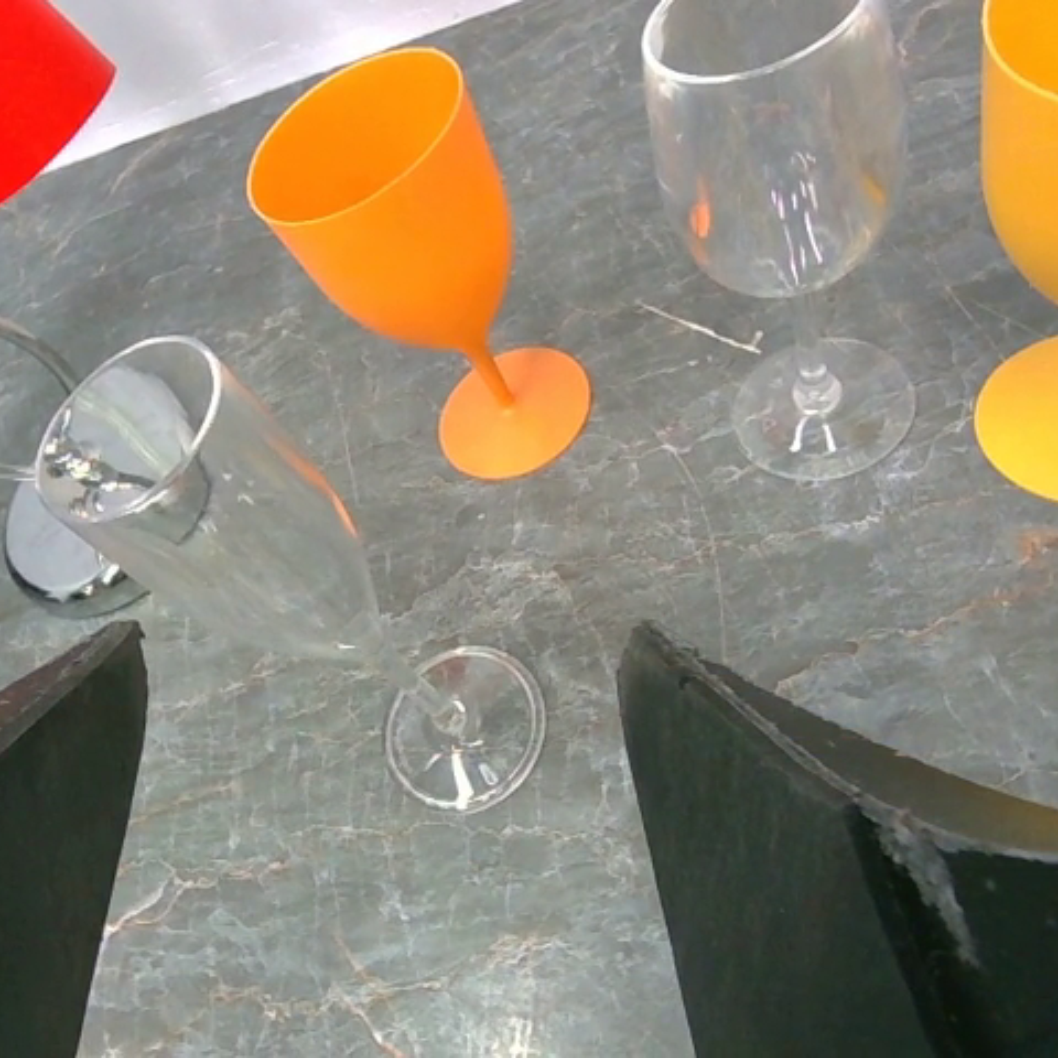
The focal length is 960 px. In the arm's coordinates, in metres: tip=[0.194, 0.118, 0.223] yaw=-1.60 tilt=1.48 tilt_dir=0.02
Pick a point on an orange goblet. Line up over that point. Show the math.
Orange goblet: at (380, 137)
Going straight down, the gripper lands at: (682, 910)
Offset right in the image ≈ -0.042 m
Offset up in the image ≈ 0.257 m
Image right, in the arm's axes = (cos(yaw), sin(yaw)) = (cos(-1.60), sin(-1.60)) = (-0.029, -1.000)
Image up, in the arm's axes = (-sin(yaw), cos(yaw)) = (1.000, -0.029)
Move = offset right · image right + offset up · image up = -0.042 · (-0.029, -1.000) + 0.257 · (1.000, -0.029) = (0.258, 0.035) m
Goal = tip + move = (0.194, 0.118) + (0.258, 0.035) = (0.452, 0.153) m
Length of the move = √(0.258² + 0.035²) = 0.260 m
Already lined up (within 0.02 m)? 0.260 ≥ 0.02, so no
